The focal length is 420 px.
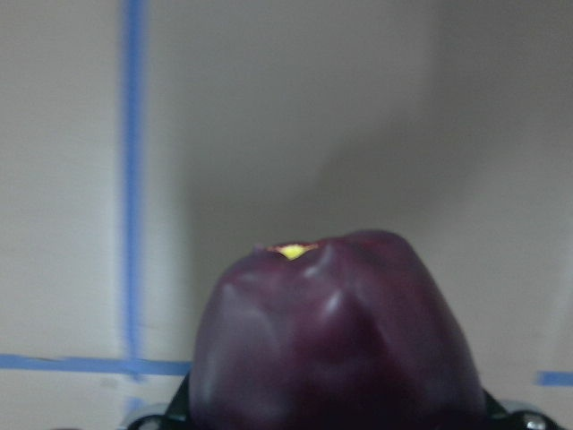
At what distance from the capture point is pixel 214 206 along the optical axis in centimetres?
22.4

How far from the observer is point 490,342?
9.57 inches

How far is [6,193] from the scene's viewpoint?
22.3 cm

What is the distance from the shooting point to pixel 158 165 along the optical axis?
0.219 meters

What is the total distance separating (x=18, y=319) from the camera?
24.3 cm

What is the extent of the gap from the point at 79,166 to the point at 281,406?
0.524 feet

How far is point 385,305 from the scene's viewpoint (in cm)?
16.0

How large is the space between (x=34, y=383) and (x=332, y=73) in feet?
0.830

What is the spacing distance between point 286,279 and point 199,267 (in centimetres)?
8.5

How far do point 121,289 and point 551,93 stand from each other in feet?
0.825

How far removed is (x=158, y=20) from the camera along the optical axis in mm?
201

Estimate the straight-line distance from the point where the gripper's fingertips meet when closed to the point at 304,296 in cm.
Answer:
2.7

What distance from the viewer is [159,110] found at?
21.2 centimetres

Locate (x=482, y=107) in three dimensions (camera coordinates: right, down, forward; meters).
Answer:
(0.097, -0.055, 0.209)

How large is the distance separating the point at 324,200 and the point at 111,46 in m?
0.131

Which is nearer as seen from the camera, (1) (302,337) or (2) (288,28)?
(1) (302,337)

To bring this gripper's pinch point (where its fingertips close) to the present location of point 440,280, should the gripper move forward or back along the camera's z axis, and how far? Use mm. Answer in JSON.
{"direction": "forward", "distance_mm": 73}

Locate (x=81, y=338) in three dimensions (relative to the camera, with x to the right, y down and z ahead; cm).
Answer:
(-12.3, 7.2, 24.5)

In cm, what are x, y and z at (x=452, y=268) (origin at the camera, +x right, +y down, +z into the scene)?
(9.1, 2.9, 23.2)

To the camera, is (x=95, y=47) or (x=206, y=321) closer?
(x=206, y=321)

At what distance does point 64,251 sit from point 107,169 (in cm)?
5.4

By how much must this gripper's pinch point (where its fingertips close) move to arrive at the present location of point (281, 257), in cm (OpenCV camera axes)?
(-1.5, -4.1, 1.2)

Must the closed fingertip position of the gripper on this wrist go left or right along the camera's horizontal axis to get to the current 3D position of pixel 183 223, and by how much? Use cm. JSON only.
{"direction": "left", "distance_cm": 7.0}

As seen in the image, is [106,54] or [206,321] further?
[106,54]

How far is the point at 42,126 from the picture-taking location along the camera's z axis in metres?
0.214
